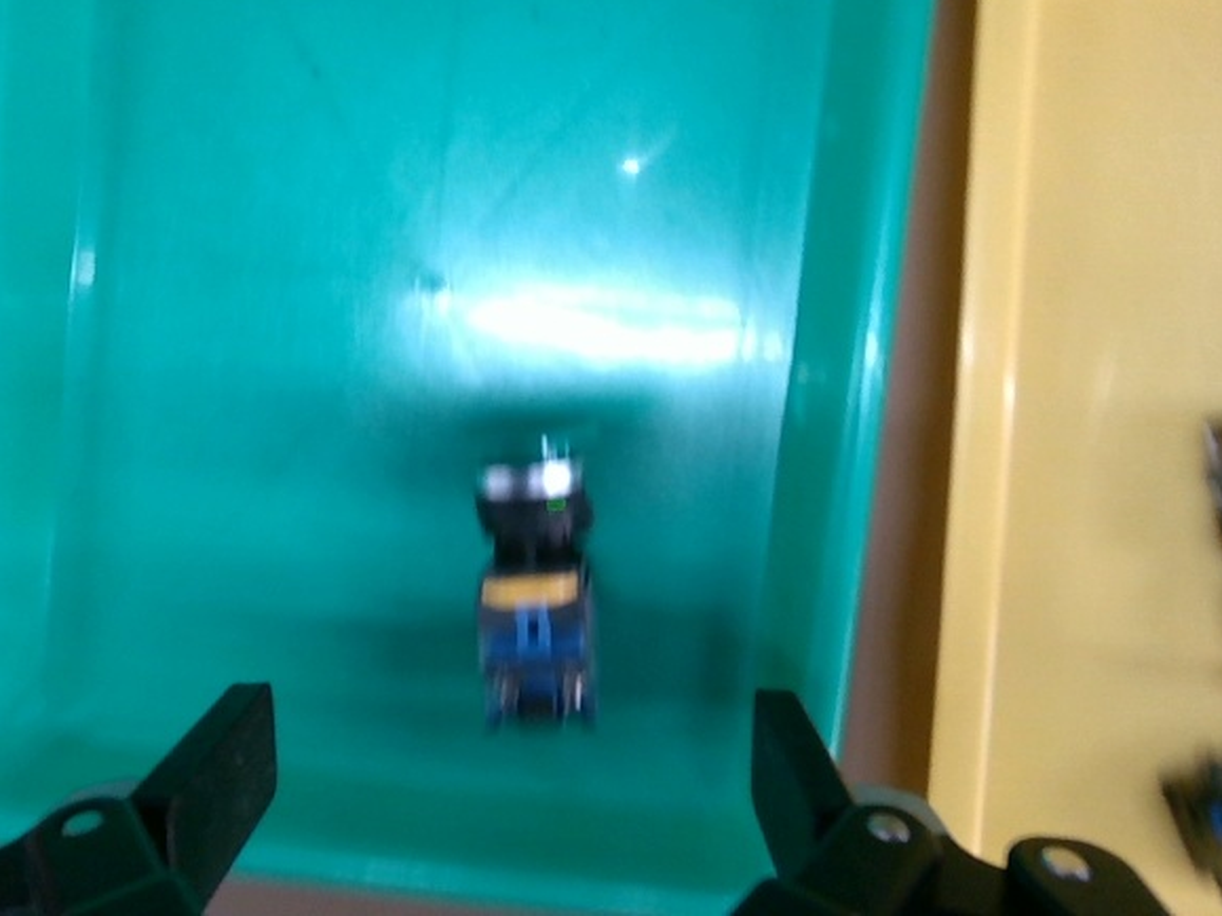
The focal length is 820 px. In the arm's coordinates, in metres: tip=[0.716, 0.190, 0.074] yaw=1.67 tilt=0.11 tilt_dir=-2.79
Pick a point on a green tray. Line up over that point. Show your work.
Green tray: at (351, 199)
Going straight down, the gripper lands at: (535, 646)
Offset right in the image ≈ -0.055 m
Offset up in the image ≈ 0.121 m
Image right, in the arm's axes = (cos(yaw), sin(yaw)) = (cos(1.67), sin(1.67)) = (-0.099, 0.995)
Image up, in the arm's axes = (-sin(yaw), cos(yaw)) = (-0.995, -0.099)
Move = offset right · image right + offset up · image up = -0.055 · (-0.099, 0.995) + 0.121 · (-0.995, -0.099) = (-0.115, -0.067) m
Target = tip + move = (0.716, 0.190) + (-0.115, -0.067) = (0.601, 0.123) m
Length of the move = √((-0.115)² + (-0.067)²) = 0.133 m
Lined up to begin with (within 0.02 m)? 0.133 ≥ 0.02, so no
